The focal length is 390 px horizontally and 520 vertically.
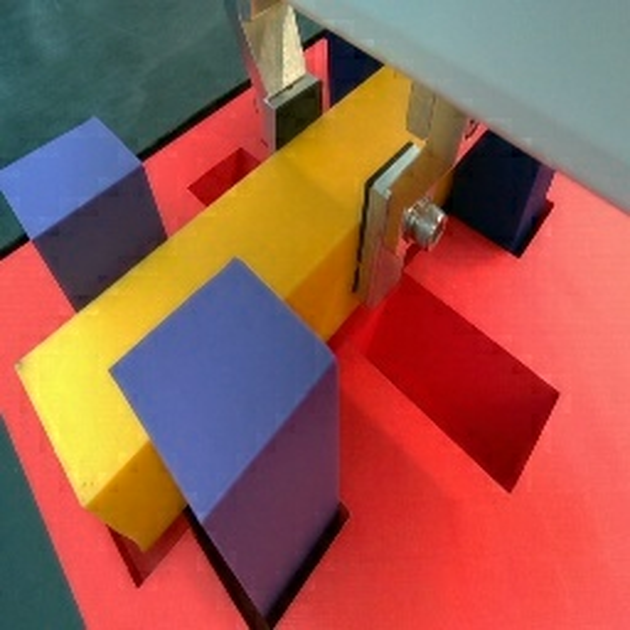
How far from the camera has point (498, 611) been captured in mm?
94

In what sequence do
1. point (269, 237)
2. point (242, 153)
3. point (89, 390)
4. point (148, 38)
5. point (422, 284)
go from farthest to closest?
point (148, 38), point (242, 153), point (422, 284), point (269, 237), point (89, 390)

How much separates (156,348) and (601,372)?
0.136 m

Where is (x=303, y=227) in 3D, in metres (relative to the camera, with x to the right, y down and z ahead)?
(-0.001, -0.019, 0.110)

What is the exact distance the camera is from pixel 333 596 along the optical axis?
9.8cm

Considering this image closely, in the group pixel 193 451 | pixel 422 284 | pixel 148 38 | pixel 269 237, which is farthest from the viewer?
pixel 148 38

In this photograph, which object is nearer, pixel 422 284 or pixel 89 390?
pixel 89 390

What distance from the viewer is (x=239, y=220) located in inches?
4.39

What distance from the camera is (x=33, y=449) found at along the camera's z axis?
0.123 m

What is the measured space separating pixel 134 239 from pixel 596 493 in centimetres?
14.1

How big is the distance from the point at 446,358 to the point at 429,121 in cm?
7.7

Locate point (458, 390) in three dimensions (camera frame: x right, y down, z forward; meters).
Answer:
(0.062, 0.022, 0.156)

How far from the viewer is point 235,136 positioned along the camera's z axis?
0.677ft

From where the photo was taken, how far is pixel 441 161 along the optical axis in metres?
0.106

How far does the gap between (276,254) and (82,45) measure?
263 millimetres

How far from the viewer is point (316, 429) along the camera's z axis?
7.1 cm

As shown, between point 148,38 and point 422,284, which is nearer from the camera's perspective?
point 422,284

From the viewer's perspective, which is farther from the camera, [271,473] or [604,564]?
[604,564]

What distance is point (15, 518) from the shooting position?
0.169 metres

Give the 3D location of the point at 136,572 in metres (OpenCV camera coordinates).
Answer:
(-0.049, 0.055, 0.110)

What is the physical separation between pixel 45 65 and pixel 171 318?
277mm

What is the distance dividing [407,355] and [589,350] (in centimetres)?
6.6

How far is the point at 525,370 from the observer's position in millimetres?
129
